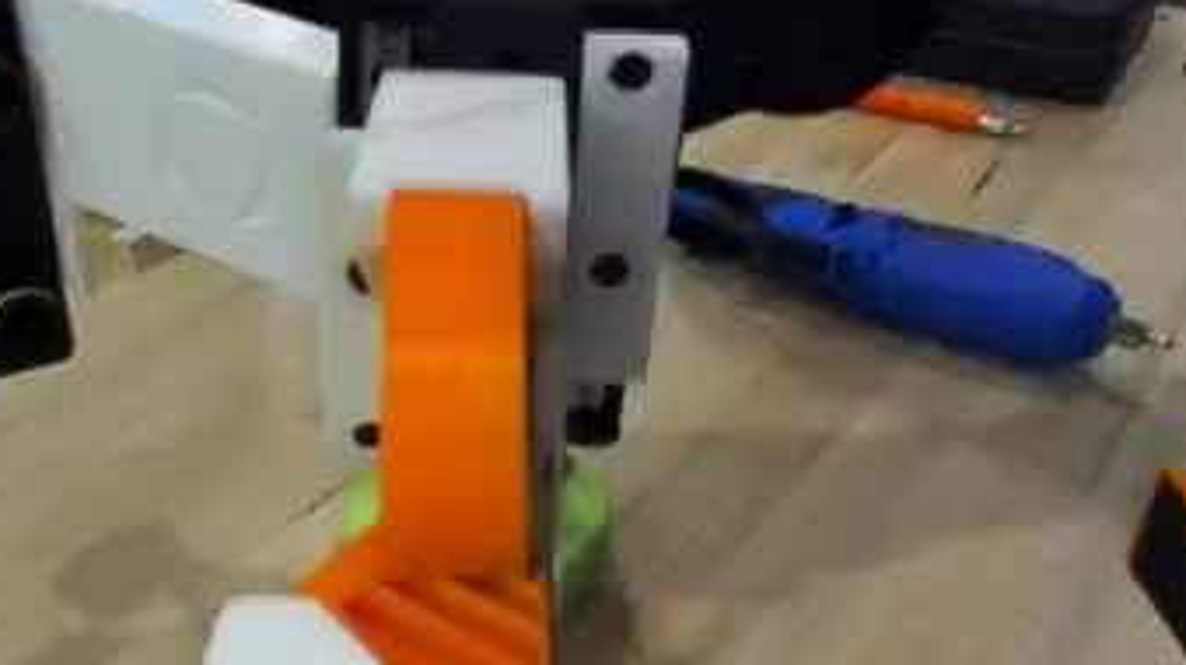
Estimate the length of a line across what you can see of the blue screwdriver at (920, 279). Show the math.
Physical size: about 4.5 cm
Edges: (908, 330), (935, 225)
Size in pixels = sqrt((935 - 908)^2 + (330 - 225)^2) = 108 px
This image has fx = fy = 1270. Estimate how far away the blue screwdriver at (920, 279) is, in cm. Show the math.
Depth = focal length * physical size / size in pixels = 1270 * 4.5 / 108 = 52.9 cm
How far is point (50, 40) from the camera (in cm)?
28.4
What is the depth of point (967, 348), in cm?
53.3
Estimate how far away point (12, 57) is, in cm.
29.0
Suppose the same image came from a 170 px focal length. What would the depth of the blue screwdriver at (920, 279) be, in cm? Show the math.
Depth = focal length * physical size / size in pixels = 170 * 4.5 / 108 = 7.1 cm
